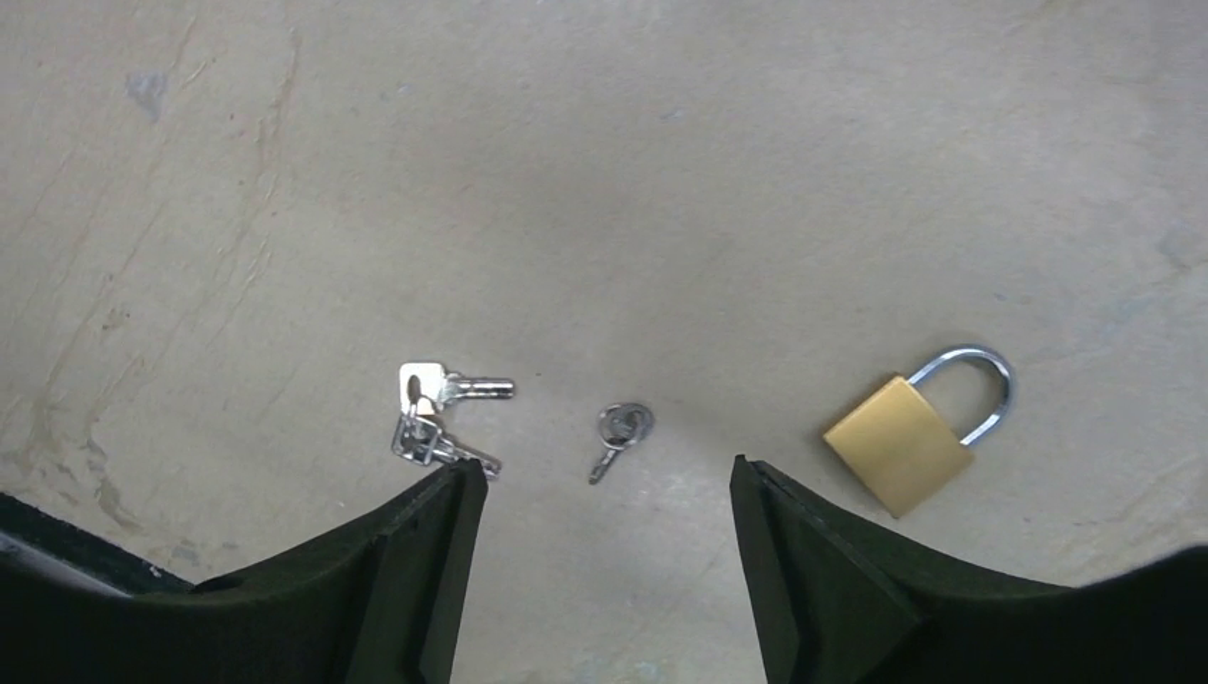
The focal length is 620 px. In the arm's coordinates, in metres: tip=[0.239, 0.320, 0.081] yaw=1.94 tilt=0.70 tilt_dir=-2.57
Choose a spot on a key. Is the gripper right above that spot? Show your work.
Key: at (627, 419)
Going straight down, the gripper lands at: (640, 402)
Error right in the image ~ -0.006 m
Error up in the image ~ -0.006 m
Image right, in the arm's axes = (cos(yaw), sin(yaw)) = (cos(1.94), sin(1.94)) = (-0.361, 0.933)
Image up, in the arm's axes = (-sin(yaw), cos(yaw)) = (-0.933, -0.361)
Move = error right * image right + error up * image up = -0.006 * (-0.361, 0.933) + (-0.006) * (-0.933, -0.361) = (0.008, -0.003) m
Target = tip + move = (0.239, 0.320) + (0.008, -0.003) = (0.247, 0.317) m
Length of the move = sqrt(0.008**2 + (-0.003)**2) = 0.009 m
Lined up (within 0.02 m)? 0.009 < 0.02, so yes
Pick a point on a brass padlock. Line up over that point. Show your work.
Brass padlock: at (899, 448)
Going straight down, the gripper lands at: (640, 402)
Error right in the image ~ 0.082 m
Error up in the image ~ -0.009 m
Image right, in the arm's axes = (cos(yaw), sin(yaw)) = (cos(1.94), sin(1.94)) = (-0.361, 0.933)
Image up, in the arm's axes = (-sin(yaw), cos(yaw)) = (-0.933, -0.361)
Move = error right * image right + error up * image up = 0.082 * (-0.361, 0.933) + (-0.009) * (-0.933, -0.361) = (-0.021, 0.080) m
Target = tip + move = (0.239, 0.320) + (-0.021, 0.080) = (0.218, 0.400) m
Length of the move = sqrt((-0.021)**2 + 0.080**2) = 0.083 m
Already lined up (within 0.02 m)? 0.083 >= 0.02, so no
